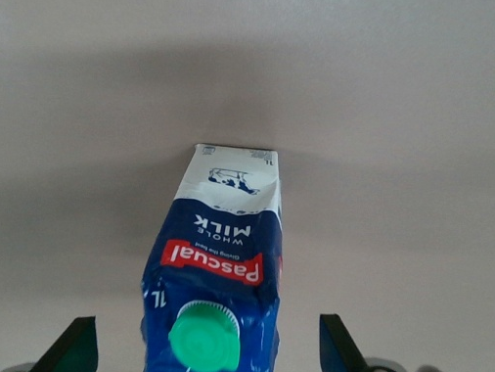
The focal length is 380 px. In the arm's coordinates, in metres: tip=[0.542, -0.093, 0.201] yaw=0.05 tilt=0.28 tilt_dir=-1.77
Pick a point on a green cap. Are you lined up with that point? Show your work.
Green cap: pixel (203, 337)
Going straight down, the gripper lands at: (212, 295)
Error right in the image ≈ -0.003 m
Error up in the image ≈ -0.013 m
Image right, in the arm's axes = (cos(yaw), sin(yaw)) = (cos(0.05), sin(0.05)) = (0.999, 0.050)
Image up, in the arm's axes = (-sin(yaw), cos(yaw)) = (-0.050, 0.999)
Move = error right × image right + error up × image up = -0.003 × (0.999, 0.050) + (-0.013) × (-0.050, 0.999) = (-0.002, -0.013) m
Target = tip + move = (0.542, -0.093) + (-0.002, -0.013) = (0.540, -0.106) m
Distance to move = √((-0.002)² + (-0.013)²) = 0.013 m
Lined up (within 0.02 m)? 0.013 < 0.02, so yes
